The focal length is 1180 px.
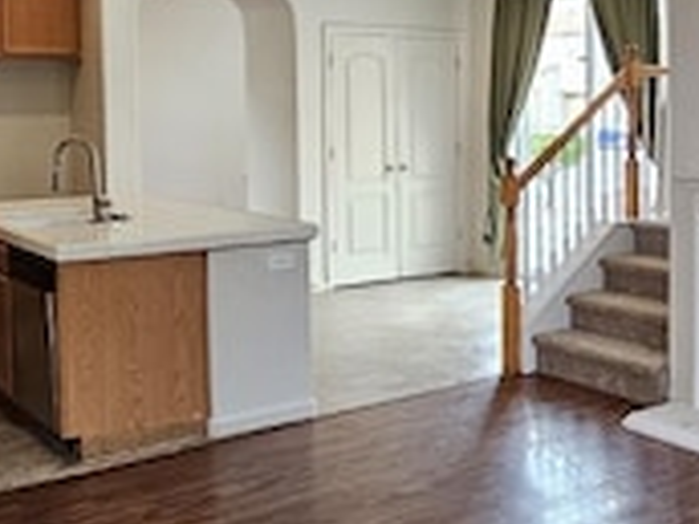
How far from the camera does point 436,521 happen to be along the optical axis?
4.18m

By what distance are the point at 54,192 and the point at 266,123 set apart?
2149 mm

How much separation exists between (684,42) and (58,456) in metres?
3.09

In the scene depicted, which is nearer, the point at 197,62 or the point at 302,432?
the point at 302,432

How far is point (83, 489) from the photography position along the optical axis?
4.77 meters

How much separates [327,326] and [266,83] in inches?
99.8

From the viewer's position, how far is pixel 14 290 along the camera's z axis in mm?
5463

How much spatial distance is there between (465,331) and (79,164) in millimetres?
2844

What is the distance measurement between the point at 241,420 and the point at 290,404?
0.77 feet

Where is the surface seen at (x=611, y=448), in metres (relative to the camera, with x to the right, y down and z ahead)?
(1.09, 0.77, 4.82)

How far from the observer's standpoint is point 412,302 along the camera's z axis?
8396mm

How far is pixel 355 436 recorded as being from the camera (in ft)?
17.2

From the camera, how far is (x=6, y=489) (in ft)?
15.8

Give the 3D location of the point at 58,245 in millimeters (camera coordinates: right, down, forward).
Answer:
(-1066, -78, 4878)

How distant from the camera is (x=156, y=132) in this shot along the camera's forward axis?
9322mm

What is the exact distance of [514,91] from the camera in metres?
8.89

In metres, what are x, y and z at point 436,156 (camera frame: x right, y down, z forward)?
(0.73, -0.86, 9.55)

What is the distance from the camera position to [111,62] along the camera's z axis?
784 centimetres

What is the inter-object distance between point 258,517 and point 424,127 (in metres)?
5.53
